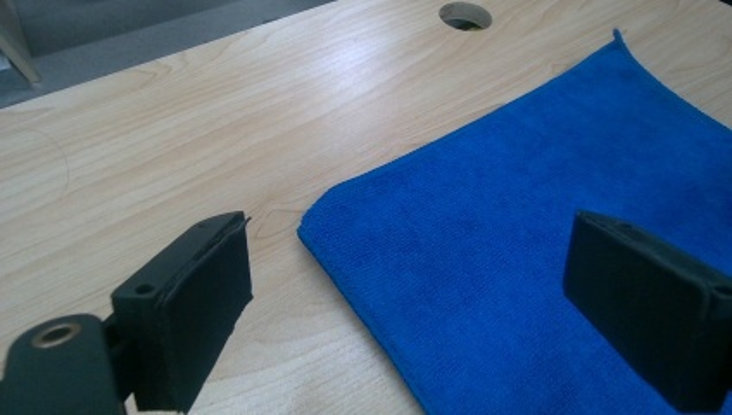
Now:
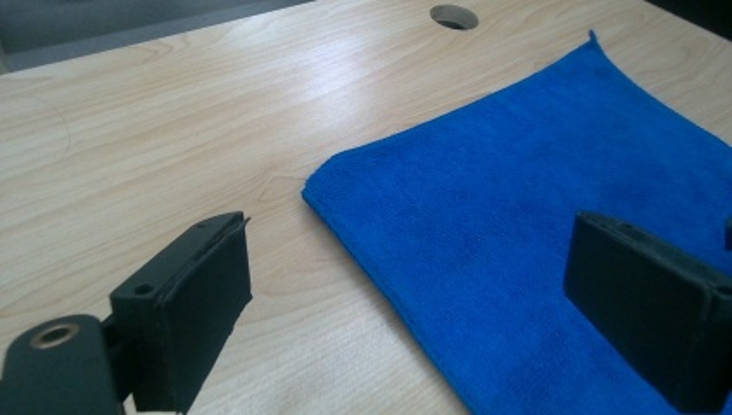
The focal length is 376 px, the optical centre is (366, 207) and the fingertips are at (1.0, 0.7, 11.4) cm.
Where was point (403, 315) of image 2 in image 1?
[400, 368]
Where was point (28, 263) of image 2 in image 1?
[26, 312]
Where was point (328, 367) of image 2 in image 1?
out of view
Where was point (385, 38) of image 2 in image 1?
[391, 45]
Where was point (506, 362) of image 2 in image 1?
[510, 413]
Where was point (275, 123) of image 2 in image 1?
[274, 149]
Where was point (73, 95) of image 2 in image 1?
[72, 127]
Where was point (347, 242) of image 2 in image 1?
[343, 288]
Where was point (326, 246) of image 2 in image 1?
[322, 287]
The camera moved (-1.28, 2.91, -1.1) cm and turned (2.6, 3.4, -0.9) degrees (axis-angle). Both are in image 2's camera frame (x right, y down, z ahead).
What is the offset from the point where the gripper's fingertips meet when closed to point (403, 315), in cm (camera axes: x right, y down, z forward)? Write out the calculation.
In image 1: (400, 368)
Lens distortion: small
Corrected for the turn = (400, 368) rotated by (-2.6, -3.4, 0.9) degrees = (375, 388)
Parallax in y = 388 - 315 = 73 px
Pixels from centre = 388 - 207 = 181 px
Depth = (focal length * move down - pixels from centre * move ahead) / parallax = (376 * 2.91 - 181 * (-1.1)) / 73 = (1094.16 - (-199.1)) / 73 = 1293.26 / 73 = 17.7 cm
Right of the camera = (x - centre x) * depth / focal length = (403 - 366) * 17.7 / 376 = 1.7 cm
Down from the camera = (y - centre y) * depth / focal length = (315 - 207) * 17.7 / 376 = 5.1 cm
From the fingertips = (right, down, depth) - fingertips = (1.7, 5.1, 17.7) - (1.0, 0.7, 11.4) = (0.7, 4.4, 6.3) cm
Would closing now pinch that exact spot? no
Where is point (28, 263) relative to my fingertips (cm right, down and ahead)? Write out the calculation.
In image 1: (26, 312)
Lens distortion: small
Corrected for the turn = (26, 312) rotated by (-2.6, -3.4, 0.9) degrees = (-24, 332)
Parallax in y = 332 - 263 = 69 px
Pixels from centre = 332 - 207 = 125 px
Depth = (focal length * move down - pixels from centre * move ahead) / parallax = (376 * 2.91 - 125 * (-1.1)) / 69 = (1094.16 - (-137.5)) / 69 = 1231.66 / 69 = 17.9 cm
Right of the camera: about -16.3 cm
Down from the camera: about 2.7 cm
From the fingertips = (right, down, depth) - fingertips = (-16.3, 2.7, 17.9) - (1.0, 0.7, 11.4) = (-17.3, 2.0, 6.5) cm
Would closing now pinch that exact spot? no
